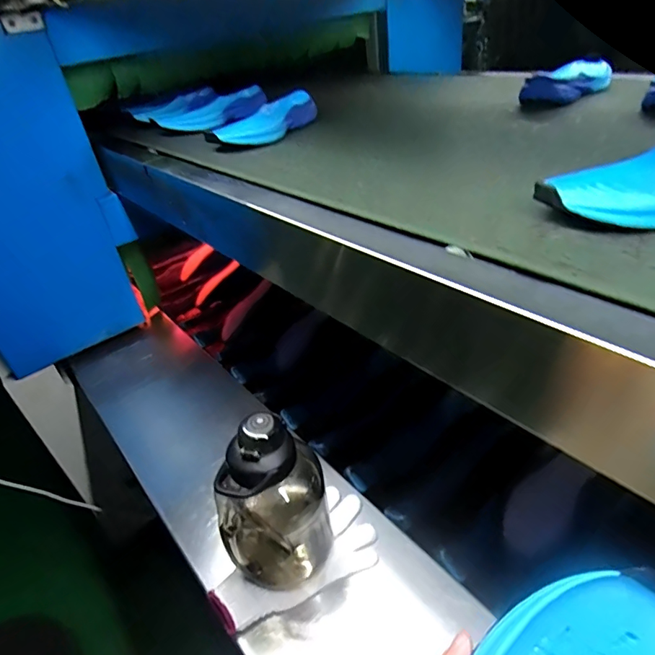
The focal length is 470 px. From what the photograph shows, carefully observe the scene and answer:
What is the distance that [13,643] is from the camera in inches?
47.87

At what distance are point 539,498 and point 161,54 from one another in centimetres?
97.1

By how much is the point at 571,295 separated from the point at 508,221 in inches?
5.13

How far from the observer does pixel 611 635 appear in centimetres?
23.7

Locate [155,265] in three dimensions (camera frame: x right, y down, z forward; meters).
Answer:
(-0.458, -0.166, 1.242)

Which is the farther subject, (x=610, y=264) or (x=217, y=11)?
(x=217, y=11)

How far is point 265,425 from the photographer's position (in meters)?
0.50

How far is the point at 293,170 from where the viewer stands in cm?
63.9

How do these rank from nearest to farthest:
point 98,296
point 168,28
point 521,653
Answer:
point 521,653, point 168,28, point 98,296

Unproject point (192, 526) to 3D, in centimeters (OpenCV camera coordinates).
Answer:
(-19.0, 28.1, 65.9)

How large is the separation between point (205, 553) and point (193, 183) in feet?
1.59

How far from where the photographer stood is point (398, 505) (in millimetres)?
697

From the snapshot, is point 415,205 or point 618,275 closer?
point 618,275

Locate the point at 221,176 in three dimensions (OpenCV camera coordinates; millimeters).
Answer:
(-138, -197, 609)

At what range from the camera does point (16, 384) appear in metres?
0.89

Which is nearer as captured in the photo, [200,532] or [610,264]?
[610,264]

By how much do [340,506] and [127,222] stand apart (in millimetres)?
661

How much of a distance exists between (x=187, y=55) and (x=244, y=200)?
0.57 metres

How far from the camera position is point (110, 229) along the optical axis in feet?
2.96

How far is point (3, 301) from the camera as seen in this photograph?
95.0cm

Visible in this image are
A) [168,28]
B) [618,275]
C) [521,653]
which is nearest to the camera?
[521,653]

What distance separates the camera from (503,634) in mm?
240

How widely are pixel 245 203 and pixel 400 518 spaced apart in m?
0.48
